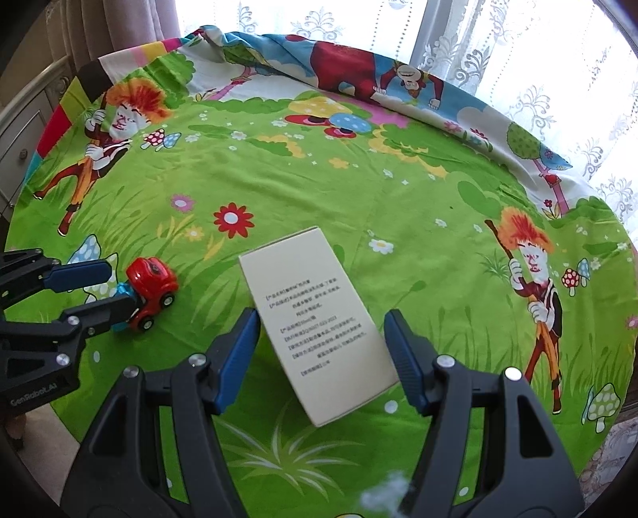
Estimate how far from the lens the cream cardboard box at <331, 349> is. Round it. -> The cream cardboard box at <331, 349> has a depth from the camera of 11 cm.
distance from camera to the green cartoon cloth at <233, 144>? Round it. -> From the viewpoint of this photo, the green cartoon cloth at <233, 144> is 25 cm away.
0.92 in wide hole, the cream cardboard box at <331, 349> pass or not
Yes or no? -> no
